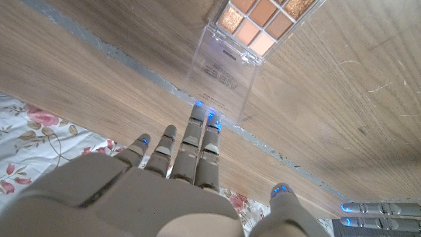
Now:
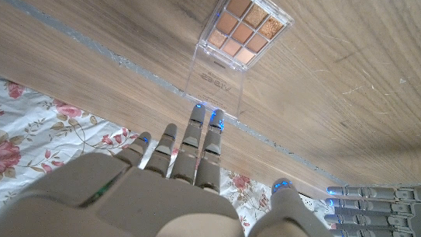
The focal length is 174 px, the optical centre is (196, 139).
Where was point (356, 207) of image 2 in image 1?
[377, 226]
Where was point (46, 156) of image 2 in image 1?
[8, 172]
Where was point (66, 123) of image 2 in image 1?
[38, 133]
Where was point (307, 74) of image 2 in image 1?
[332, 66]
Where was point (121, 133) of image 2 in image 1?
[105, 145]
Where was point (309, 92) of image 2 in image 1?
[331, 90]
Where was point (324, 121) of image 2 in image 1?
[340, 127]
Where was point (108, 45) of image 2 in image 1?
[94, 29]
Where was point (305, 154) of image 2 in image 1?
[312, 167]
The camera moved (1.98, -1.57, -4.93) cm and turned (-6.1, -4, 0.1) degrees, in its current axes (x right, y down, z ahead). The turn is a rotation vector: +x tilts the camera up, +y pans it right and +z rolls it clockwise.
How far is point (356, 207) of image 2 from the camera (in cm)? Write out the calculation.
In image 1: (377, 226)
Lens distortion: small, but non-square pixels can throw off triangulation
Estimated depth ≈ 33.0 cm
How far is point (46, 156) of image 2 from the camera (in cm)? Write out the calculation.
In image 1: (8, 172)
Lens distortion: small
With the camera's turn undone = (8, 172) rotated by (6.1, 4, -0.1) degrees = (35, 152)
Shift in x = 35 - 46 = -11 px
Pixels from centre = 35 - 196 = -161 px
Depth = (focal length × move right - pixels from centre × move ahead) / shift = (174 × 1.98 - (-161) × (-4.93)) / (-11) = (344.52 - 793.73) / (-11) = -449.21 / (-11) = 40.8 cm
